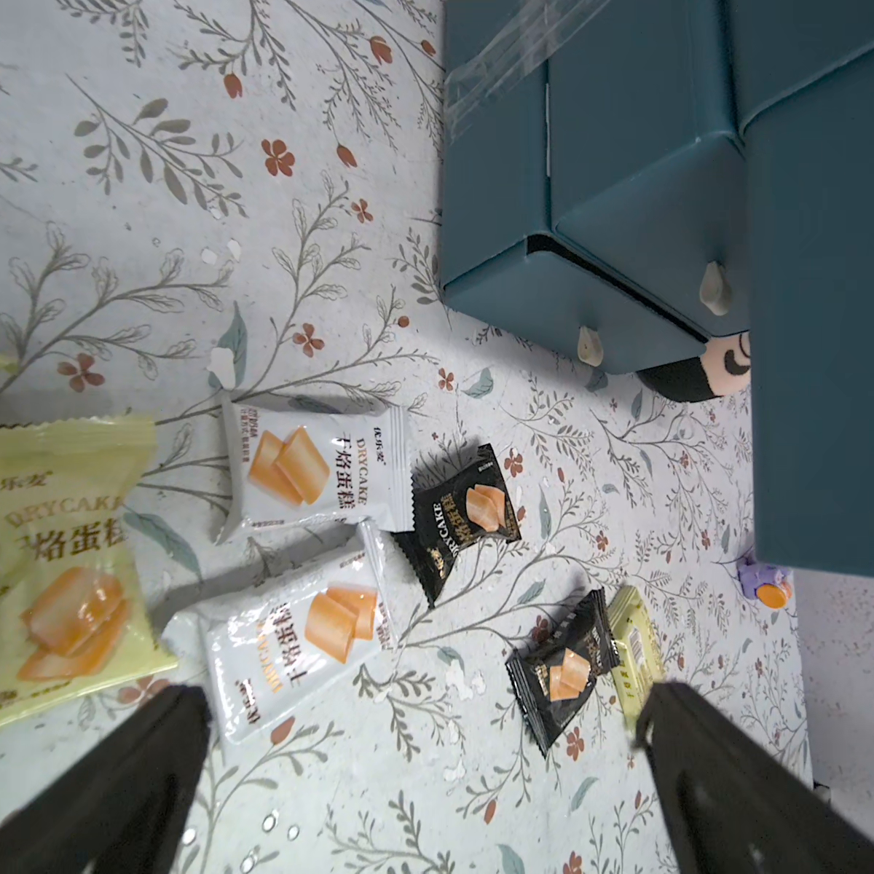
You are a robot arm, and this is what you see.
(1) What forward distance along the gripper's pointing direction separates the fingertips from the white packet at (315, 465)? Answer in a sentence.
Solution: The forward offset of the white packet at (315, 465) from the gripper's fingertips along the approach axis is 11.0 cm.
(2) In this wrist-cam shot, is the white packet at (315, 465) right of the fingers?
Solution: No
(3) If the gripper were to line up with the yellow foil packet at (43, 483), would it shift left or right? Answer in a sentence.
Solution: From the hand's current position, the yellow foil packet at (43, 483) is to the left.
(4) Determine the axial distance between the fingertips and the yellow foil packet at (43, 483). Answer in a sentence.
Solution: Measured along the approach axis, the fingertips are short of the yellow foil packet at (43, 483) by 5.0 cm.
